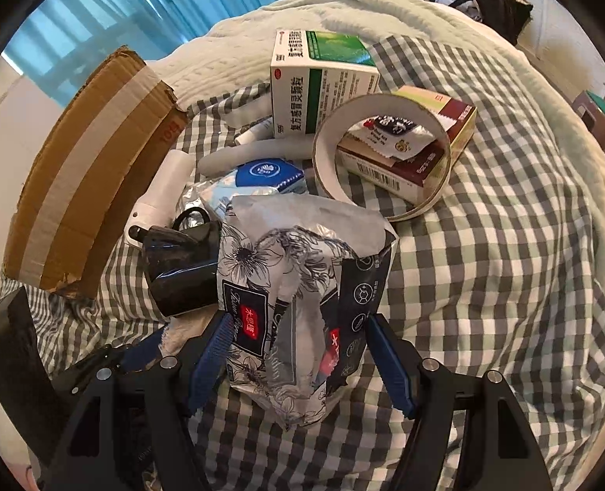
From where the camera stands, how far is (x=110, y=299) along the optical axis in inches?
7.83

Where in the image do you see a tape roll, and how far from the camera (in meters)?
(382, 154), 0.139 meters

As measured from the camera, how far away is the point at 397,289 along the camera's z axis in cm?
12.5

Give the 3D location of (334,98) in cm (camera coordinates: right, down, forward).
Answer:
(2.4, -11.0, 15.5)

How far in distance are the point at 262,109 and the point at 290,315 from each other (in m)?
0.254

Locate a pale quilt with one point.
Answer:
[495, 49]

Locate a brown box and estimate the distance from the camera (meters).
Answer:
(424, 147), 0.130 meters

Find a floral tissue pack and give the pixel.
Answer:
[296, 288]

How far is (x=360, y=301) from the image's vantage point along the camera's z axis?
0.312 feet

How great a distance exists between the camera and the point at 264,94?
9.59 inches

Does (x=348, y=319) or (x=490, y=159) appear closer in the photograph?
(x=348, y=319)

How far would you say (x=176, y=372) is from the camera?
64 millimetres

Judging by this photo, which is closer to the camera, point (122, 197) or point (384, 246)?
point (384, 246)

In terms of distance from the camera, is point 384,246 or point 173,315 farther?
point 173,315

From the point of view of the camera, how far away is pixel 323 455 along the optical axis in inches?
4.19

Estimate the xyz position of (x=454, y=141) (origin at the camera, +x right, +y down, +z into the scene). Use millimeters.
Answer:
(103, -71, 128)

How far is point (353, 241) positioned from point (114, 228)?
0.270 metres

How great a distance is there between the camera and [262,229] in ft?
0.294

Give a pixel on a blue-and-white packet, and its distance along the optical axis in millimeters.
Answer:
[268, 174], 179 millimeters

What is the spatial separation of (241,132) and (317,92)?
128mm

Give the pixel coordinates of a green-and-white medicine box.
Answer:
(319, 81)

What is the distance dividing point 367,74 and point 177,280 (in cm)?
18.2

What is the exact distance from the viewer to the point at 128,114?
0.577 feet
